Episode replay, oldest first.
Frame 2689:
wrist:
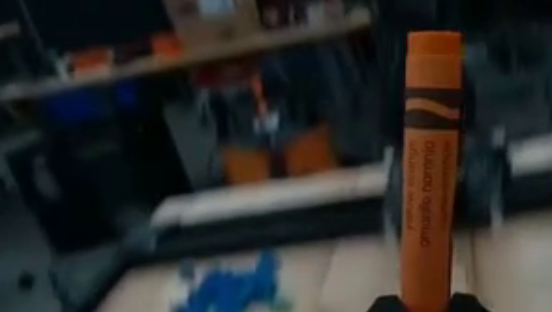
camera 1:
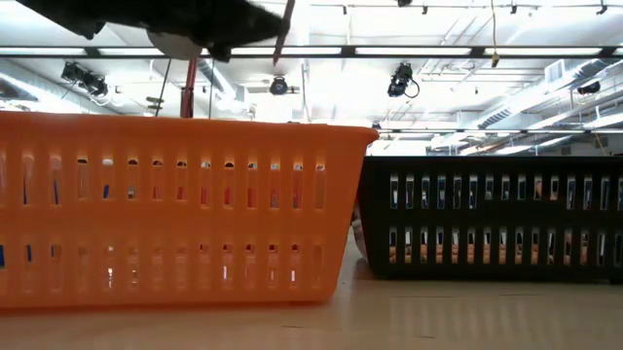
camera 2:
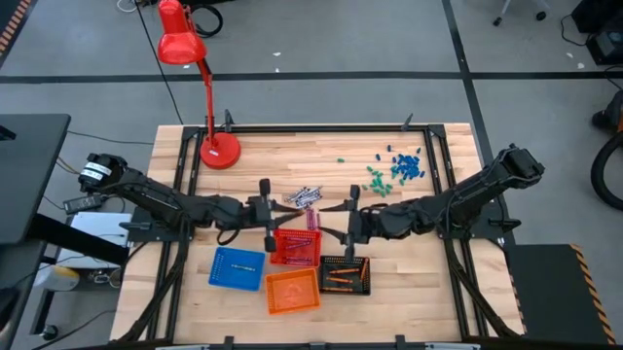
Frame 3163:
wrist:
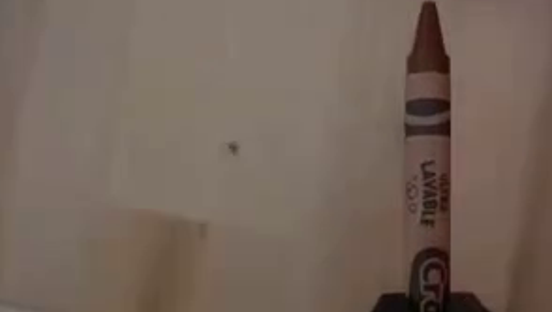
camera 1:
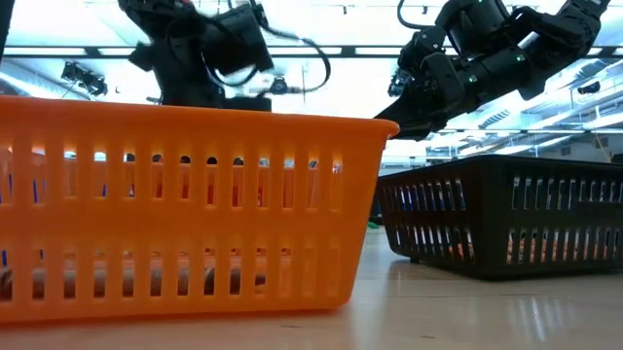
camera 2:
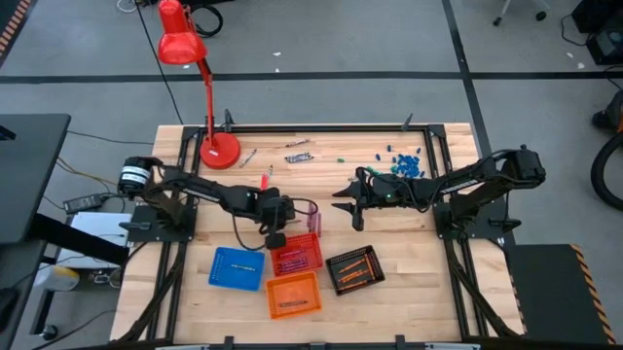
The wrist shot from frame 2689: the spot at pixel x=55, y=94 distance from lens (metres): 3.21
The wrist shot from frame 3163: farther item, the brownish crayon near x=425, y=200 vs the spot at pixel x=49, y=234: spot at pixel x=49, y=234
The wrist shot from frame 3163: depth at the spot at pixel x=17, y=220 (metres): 0.14
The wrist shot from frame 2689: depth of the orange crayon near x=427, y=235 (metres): 0.10
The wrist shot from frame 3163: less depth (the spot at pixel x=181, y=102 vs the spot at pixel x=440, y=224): spot at pixel x=440, y=224
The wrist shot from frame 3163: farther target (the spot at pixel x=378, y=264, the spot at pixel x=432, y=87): spot at pixel x=378, y=264
